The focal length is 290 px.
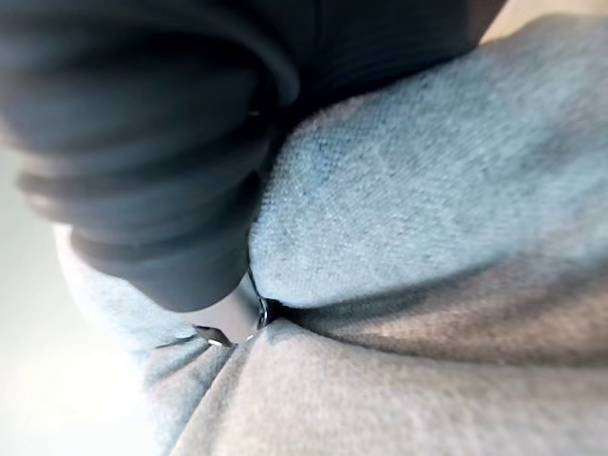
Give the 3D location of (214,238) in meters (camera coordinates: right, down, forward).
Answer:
(-0.019, 0.000, 0.067)

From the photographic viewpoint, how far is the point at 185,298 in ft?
0.263

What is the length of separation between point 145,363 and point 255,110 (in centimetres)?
11.5

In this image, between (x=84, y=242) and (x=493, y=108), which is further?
(x=493, y=108)

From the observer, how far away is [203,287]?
79 mm

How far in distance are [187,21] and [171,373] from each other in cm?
12.4

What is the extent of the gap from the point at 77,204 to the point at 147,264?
0.060ft

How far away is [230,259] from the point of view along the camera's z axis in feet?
0.254

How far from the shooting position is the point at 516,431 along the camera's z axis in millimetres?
51

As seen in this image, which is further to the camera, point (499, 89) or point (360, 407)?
point (499, 89)

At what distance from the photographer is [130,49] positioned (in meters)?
0.039

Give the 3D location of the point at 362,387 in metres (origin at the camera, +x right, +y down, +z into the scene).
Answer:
(0.017, 0.038, 0.073)

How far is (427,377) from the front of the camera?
0.067m

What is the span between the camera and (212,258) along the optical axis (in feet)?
0.234

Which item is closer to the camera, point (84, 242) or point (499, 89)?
point (84, 242)

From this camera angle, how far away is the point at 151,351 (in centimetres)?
12.2
